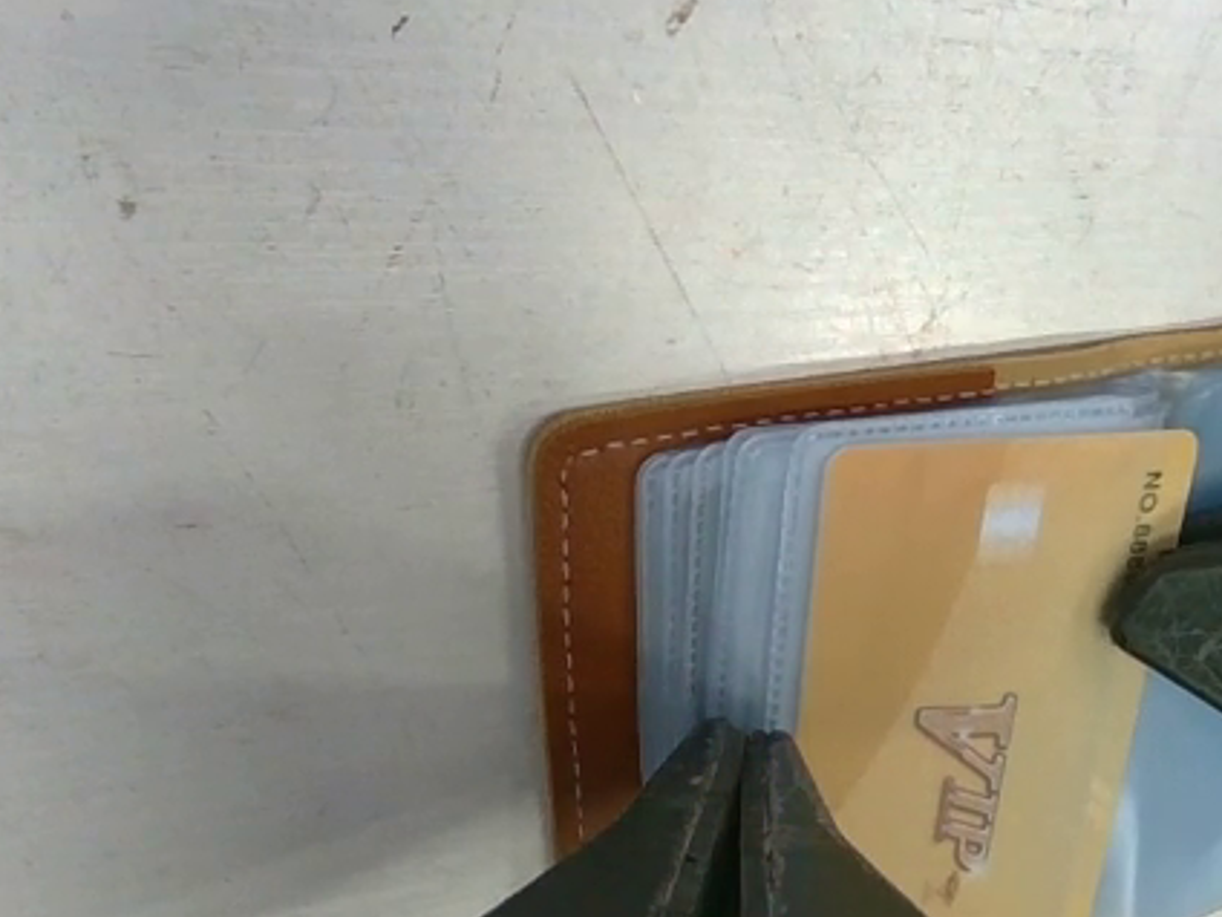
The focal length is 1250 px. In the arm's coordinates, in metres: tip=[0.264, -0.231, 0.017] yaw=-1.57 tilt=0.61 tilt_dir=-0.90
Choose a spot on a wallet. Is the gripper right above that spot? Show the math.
Wallet: pixel (589, 448)
Spot straight below the gripper: (697, 701)
Gap right in the image ≈ -0.012 m
Gap up in the image ≈ 0.037 m
Image right, in the arm's axes = (cos(yaw), sin(yaw)) = (cos(-1.57), sin(-1.57)) = (0.001, -1.000)
Image up, in the arm's axes = (-sin(yaw), cos(yaw)) = (1.000, 0.001)
Move = gap right · image right + gap up · image up = -0.012 · (0.001, -1.000) + 0.037 · (1.000, 0.001) = (0.037, 0.012) m
New position = tip + move = (0.264, -0.231) + (0.037, 0.012) = (0.301, -0.219) m
Length of the move = √(0.037² + 0.012²) = 0.039 m
Lined up (within 0.02 m)? 0.039 ≥ 0.02, so no
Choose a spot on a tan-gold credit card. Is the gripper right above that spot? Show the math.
Tan-gold credit card: pixel (972, 693)
Spot straight below the gripper: (697, 701)
Gap right in the image ≈ 0.033 m
Gap up in the image ≈ -0.001 m
Image right, in the arm's axes = (cos(yaw), sin(yaw)) = (cos(-1.57), sin(-1.57)) = (0.001, -1.000)
Image up, in the arm's axes = (-sin(yaw), cos(yaw)) = (1.000, 0.001)
Move = gap right · image right + gap up · image up = 0.033 · (0.001, -1.000) + (-0.001) · (1.000, 0.001) = (-0.001, -0.033) m
New position = tip + move = (0.264, -0.231) + (-0.001, -0.033) = (0.263, -0.264) m
Length of the move = √((-0.001)² + (-0.033)²) = 0.033 m
Lined up (within 0.02 m)? 0.033 ≥ 0.02, so no
